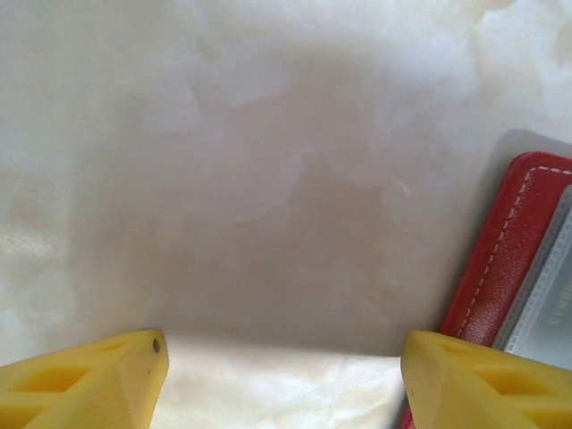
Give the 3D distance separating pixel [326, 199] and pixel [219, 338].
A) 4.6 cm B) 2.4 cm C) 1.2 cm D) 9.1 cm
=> A
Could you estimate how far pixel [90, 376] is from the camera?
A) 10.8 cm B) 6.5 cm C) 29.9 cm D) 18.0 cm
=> B
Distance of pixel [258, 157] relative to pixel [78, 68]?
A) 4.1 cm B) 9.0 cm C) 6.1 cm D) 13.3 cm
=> A
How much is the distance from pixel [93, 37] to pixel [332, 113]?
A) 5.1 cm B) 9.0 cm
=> A
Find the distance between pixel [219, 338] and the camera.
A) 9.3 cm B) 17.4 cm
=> A
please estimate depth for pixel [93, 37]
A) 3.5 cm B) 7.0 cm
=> B
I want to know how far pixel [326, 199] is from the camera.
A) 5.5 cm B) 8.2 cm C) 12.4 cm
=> B
